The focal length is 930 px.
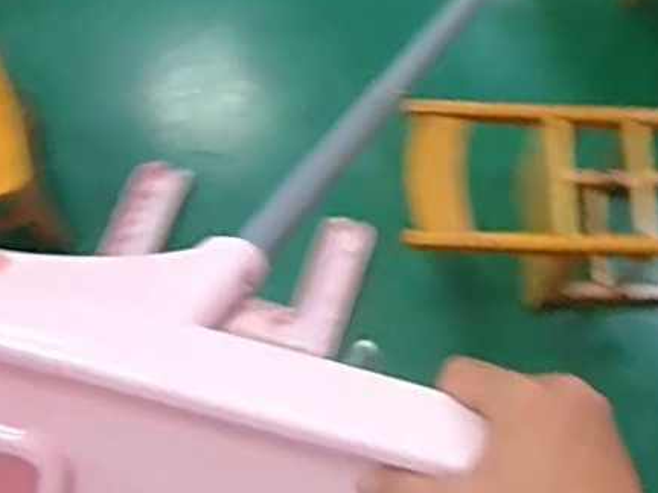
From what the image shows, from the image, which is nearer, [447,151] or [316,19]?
[447,151]

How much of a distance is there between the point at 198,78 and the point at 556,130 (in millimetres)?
842

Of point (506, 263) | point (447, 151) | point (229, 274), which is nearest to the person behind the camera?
point (229, 274)

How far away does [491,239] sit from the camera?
1.380 metres

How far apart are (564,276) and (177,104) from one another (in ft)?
2.954

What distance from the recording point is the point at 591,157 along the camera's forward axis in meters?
1.518

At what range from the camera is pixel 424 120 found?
4.884ft

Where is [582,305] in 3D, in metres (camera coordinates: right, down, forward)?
(0.472, 0.109, 1.692)

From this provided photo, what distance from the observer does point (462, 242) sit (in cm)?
139.8

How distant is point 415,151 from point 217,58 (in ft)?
2.236

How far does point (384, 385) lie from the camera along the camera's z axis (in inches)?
16.02

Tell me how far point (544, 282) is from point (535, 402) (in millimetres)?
1331

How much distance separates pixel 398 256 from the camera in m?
1.701

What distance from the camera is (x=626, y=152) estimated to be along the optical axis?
1485mm

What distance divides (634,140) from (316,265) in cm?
60.6

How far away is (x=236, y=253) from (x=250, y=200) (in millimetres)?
1527

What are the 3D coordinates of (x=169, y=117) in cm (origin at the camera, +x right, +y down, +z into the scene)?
(-33.5, -27.3, 201.0)

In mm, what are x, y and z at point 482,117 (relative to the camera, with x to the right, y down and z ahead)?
(248, -208, 1487)

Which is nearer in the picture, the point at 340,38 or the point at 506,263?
the point at 506,263

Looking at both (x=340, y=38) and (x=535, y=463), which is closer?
(x=535, y=463)

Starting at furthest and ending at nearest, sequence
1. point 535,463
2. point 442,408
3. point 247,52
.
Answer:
1. point 247,52
2. point 442,408
3. point 535,463

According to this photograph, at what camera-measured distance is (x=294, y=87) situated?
202.2 cm

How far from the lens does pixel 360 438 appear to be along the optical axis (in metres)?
0.392
